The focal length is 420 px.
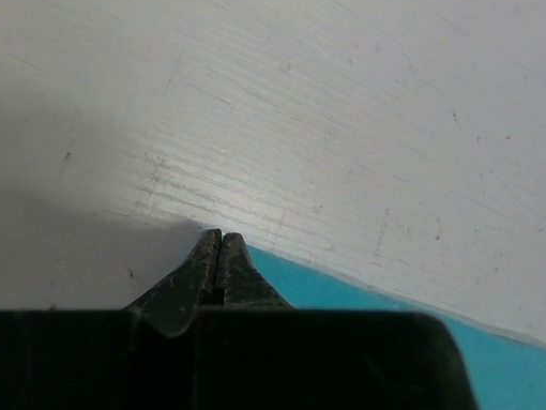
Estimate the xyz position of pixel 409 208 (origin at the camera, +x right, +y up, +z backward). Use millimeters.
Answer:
(64, -1, -204)

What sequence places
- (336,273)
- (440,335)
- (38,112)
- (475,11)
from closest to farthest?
(440,335), (38,112), (336,273), (475,11)

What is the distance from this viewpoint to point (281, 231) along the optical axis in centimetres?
17.9

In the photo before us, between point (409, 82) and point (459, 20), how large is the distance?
0.045m

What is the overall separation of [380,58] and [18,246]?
16.9 centimetres

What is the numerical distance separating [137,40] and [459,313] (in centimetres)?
19.7

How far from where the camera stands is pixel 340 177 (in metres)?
0.189

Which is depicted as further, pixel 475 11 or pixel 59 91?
pixel 475 11

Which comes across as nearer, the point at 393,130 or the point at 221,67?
the point at 221,67

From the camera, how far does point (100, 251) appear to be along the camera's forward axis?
151mm

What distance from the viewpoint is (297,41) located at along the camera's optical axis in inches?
6.99

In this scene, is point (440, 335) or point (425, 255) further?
point (425, 255)

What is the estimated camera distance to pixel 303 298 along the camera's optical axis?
18.3 cm

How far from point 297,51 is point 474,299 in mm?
152

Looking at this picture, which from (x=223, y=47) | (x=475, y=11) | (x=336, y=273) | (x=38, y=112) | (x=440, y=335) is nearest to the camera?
(x=440, y=335)

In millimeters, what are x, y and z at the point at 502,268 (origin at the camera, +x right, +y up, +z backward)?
(120, -33, -229)

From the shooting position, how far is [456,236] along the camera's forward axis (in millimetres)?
216

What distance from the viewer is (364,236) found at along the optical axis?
195 millimetres

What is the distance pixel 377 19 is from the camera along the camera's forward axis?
0.631 ft

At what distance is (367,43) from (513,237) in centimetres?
12.9

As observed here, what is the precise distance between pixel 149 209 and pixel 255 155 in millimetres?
48

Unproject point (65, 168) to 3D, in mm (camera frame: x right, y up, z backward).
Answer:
(-74, 13, -145)

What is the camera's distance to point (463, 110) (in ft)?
0.703
